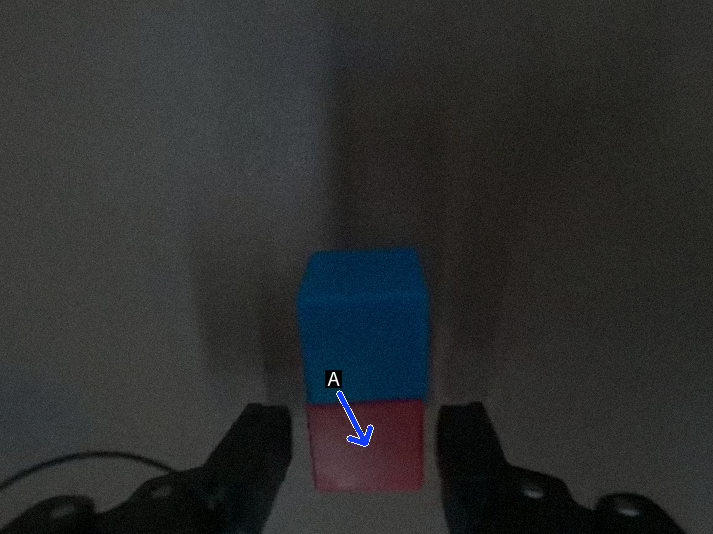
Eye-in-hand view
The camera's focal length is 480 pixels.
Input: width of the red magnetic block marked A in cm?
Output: ~3.2 cm
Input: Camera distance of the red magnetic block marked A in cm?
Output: ~13.5 cm
